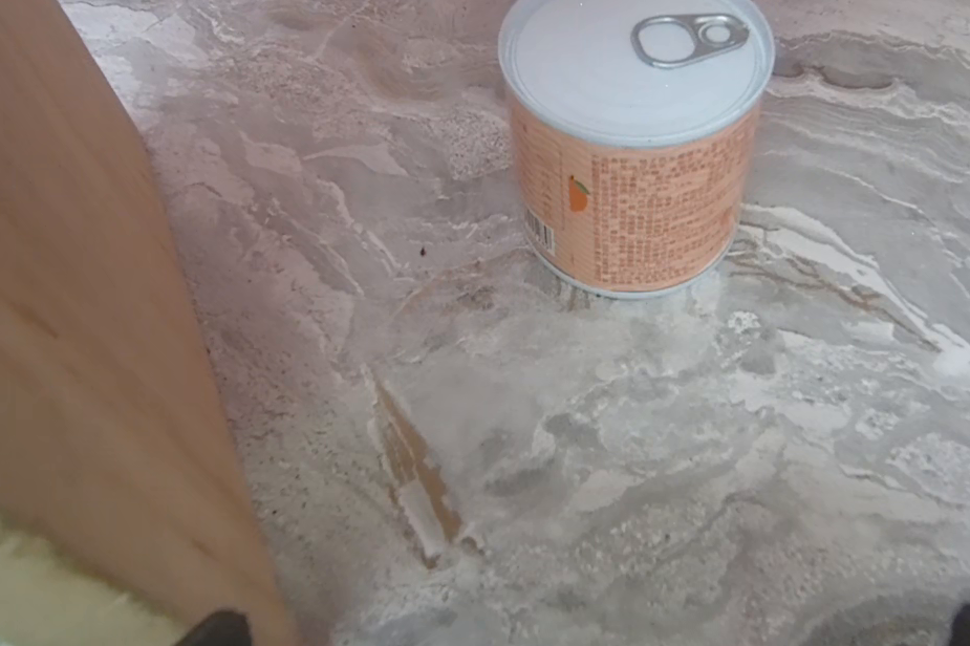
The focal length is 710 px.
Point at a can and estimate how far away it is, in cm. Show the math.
Position in the image: (638, 47)
Edge pixels: (513, 145), (757, 109)
Apparent size = sqrt((757 - 513)^2 + (145 - 109)^2) = 247 px
True size: about 6.4 cm
Depth = focal length * true size / apparent size = 710 * 6.4 / 247 = 18.4 cm
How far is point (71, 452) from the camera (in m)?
0.101
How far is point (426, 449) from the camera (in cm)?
18.7
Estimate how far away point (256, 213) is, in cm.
23.3
